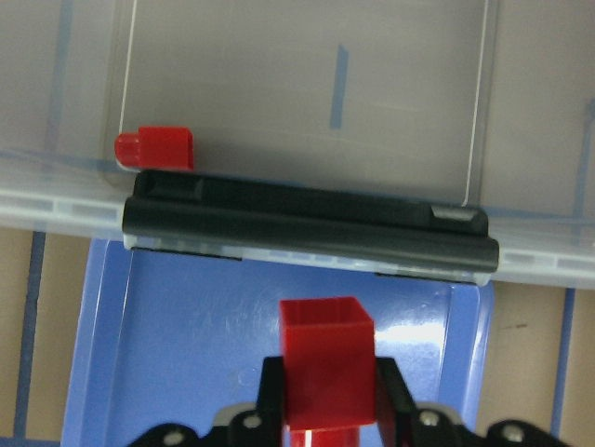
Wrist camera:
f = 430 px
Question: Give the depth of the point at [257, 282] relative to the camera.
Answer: 373 millimetres

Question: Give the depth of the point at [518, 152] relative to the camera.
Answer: 395 millimetres

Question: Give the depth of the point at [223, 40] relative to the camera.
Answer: 368 millimetres

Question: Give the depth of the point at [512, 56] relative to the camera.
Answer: 394 millimetres

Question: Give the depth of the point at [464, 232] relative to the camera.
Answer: 212 millimetres

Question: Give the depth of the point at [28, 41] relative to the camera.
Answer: 355 millimetres

